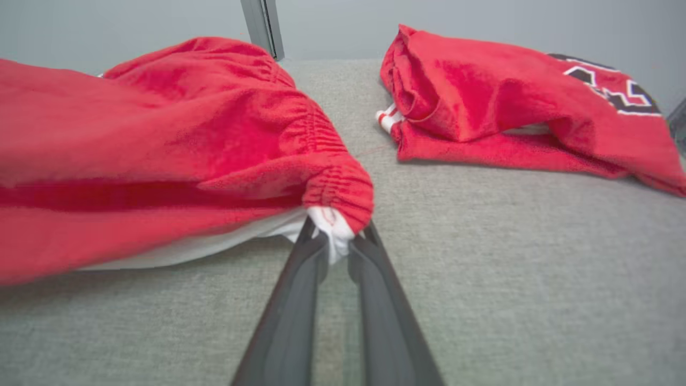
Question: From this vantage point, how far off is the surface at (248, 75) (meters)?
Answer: roughly 0.146 m

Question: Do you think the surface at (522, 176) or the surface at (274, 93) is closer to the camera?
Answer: the surface at (274, 93)

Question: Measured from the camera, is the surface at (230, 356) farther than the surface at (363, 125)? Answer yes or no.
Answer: no

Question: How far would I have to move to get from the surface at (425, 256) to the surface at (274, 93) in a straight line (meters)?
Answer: roughly 0.108 m

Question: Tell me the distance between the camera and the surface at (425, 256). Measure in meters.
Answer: roughly 0.127 m

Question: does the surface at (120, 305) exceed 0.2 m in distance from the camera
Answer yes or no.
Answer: no

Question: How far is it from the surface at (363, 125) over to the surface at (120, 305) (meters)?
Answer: roughly 0.174 m

